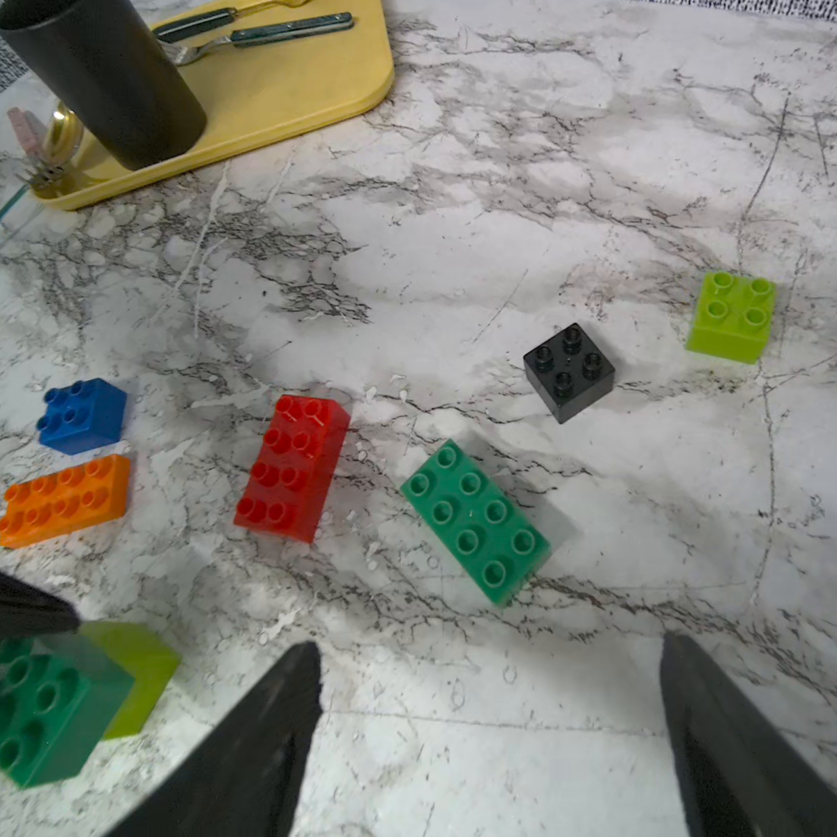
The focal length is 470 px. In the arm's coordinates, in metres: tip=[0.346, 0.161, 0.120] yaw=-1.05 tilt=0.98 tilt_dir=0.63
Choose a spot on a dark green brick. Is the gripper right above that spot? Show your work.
Dark green brick: pixel (464, 507)
Where the gripper would land: (532, 678)
Gap right in the image ≈ -0.025 m
Gap up in the image ≈ 0.061 m
Image right, in the arm's axes = (cos(yaw), sin(yaw)) = (cos(-1.05), sin(-1.05)) = (0.498, -0.867)
Image up, in the arm's axes = (-sin(yaw), cos(yaw)) = (0.867, 0.498)
Move = gap right × image right + gap up × image up = -0.025 × (0.498, -0.867) + 0.061 × (0.867, 0.498) = (0.040, 0.052) m
Target = tip + move = (0.346, 0.161) + (0.040, 0.052) = (0.386, 0.213) m
Length of the move = √(0.040² + 0.052²) = 0.066 m
Lined up (within 0.02 m)? 0.066 ≥ 0.02, so no
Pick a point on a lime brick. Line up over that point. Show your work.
Lime brick: pixel (734, 309)
Where the gripper would land: (532, 678)
Gap right in the image ≈ 0.102 m
Gap up in the image ≈ 0.142 m
Image right, in the arm's axes = (cos(yaw), sin(yaw)) = (cos(-1.05), sin(-1.05)) = (0.498, -0.867)
Image up, in the arm's axes = (-sin(yaw), cos(yaw)) = (0.867, 0.498)
Move = gap right × image right + gap up × image up = 0.102 × (0.498, -0.867) + 0.142 × (0.867, 0.498) = (0.174, -0.018) m
Target = tip + move = (0.346, 0.161) + (0.174, -0.018) = (0.520, 0.143) m
Length of the move = √(0.174² + (-0.018)²) = 0.175 m
Lined up to begin with (within 0.02 m)? 0.175 ≥ 0.02, so no
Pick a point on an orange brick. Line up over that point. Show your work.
Orange brick: pixel (79, 498)
Where the gripper would land: (532, 678)
Gap right in the image ≈ -0.240 m
Gap up in the image ≈ 0.078 m
Image right, in the arm's axes = (cos(yaw), sin(yaw)) = (cos(-1.05), sin(-1.05)) = (0.498, -0.867)
Image up, in the arm's axes = (-sin(yaw), cos(yaw)) = (0.867, 0.498)
Move = gap right × image right + gap up × image up = -0.240 × (0.498, -0.867) + 0.078 × (0.867, 0.498) = (-0.052, 0.247) m
Target = tip + move = (0.346, 0.161) + (-0.052, 0.247) = (0.294, 0.408) m
Length of the move = √((-0.052)² + 0.247²) = 0.252 m
Lined up to begin with (within 0.02 m)? 0.252 ≥ 0.02, so no
